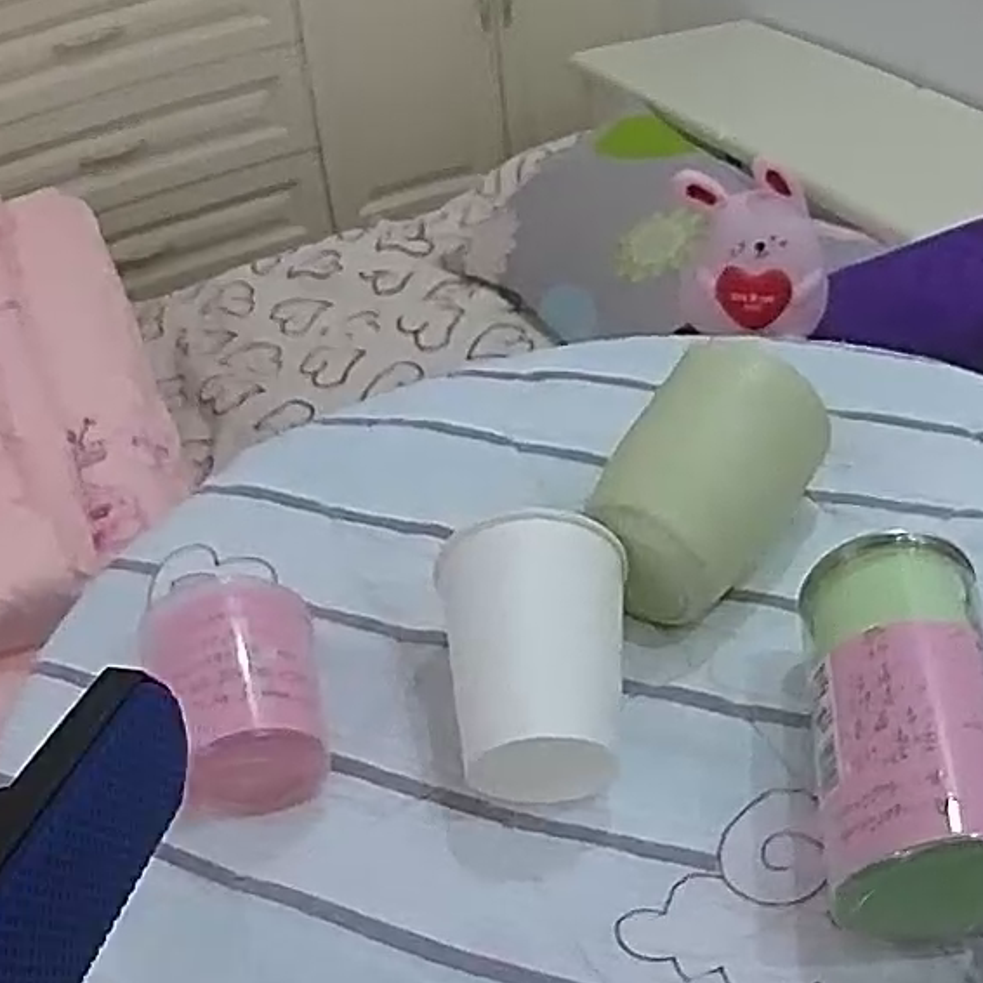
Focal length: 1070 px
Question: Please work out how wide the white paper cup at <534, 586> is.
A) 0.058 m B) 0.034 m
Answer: A)

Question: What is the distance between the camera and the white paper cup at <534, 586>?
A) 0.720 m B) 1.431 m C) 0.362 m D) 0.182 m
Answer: C)

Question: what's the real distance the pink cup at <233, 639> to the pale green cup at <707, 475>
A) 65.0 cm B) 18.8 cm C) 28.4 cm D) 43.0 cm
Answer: B)

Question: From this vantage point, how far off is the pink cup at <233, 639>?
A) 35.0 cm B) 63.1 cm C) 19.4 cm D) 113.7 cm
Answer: A)

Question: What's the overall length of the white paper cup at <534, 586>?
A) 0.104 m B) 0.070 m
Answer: A)

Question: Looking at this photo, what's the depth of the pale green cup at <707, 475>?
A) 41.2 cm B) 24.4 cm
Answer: A)

